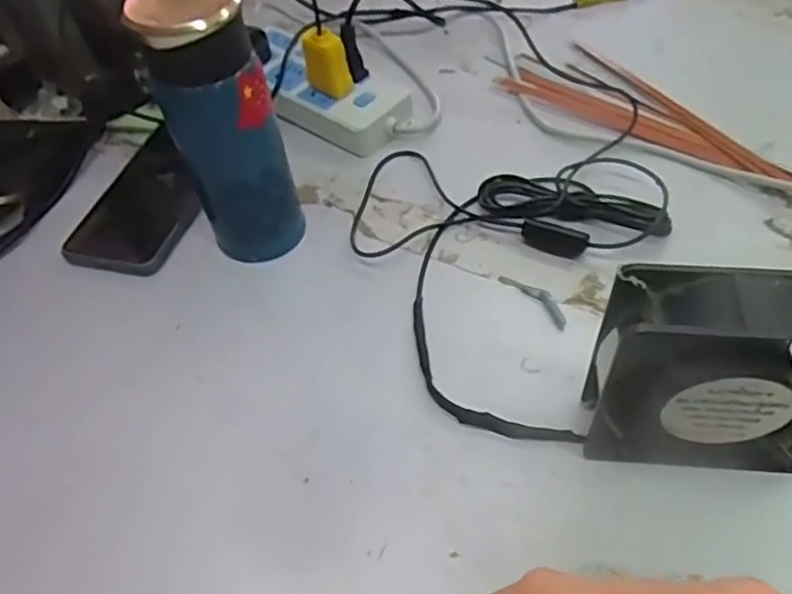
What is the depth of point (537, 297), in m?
0.430
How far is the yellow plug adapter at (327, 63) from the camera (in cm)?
51.7
